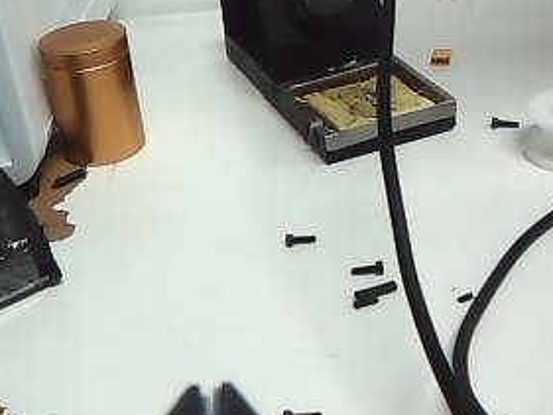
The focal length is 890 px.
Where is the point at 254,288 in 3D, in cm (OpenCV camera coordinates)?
(-0.9, 3.3, 37.2)

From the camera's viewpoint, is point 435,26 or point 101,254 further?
point 435,26

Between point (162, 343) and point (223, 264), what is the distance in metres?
0.05

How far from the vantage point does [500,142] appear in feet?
1.47

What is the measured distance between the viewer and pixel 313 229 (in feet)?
1.32

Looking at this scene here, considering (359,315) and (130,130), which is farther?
(130,130)

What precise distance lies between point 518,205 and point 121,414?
0.20 metres

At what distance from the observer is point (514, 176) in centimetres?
42.3

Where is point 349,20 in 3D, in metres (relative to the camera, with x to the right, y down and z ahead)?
(0.041, -0.105, 0.505)

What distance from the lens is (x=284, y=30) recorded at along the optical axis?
19.66 inches

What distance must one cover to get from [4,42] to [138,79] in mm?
155

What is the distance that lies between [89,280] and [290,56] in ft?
0.63

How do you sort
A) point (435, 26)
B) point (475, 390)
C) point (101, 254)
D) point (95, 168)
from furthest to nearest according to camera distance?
1. point (435, 26)
2. point (95, 168)
3. point (101, 254)
4. point (475, 390)

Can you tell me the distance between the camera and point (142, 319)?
1.184 feet

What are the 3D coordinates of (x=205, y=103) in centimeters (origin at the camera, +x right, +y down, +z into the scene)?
(-4.1, -6.0, 51.5)

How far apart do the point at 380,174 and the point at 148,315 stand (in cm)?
13.8

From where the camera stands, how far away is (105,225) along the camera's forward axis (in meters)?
0.42

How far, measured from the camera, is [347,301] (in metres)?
0.36

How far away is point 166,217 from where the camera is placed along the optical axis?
419 millimetres

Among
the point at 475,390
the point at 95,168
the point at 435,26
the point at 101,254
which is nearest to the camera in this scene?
the point at 475,390

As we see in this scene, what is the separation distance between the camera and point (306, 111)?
467 mm

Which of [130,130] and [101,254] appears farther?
[130,130]

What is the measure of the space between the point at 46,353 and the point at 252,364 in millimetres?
83
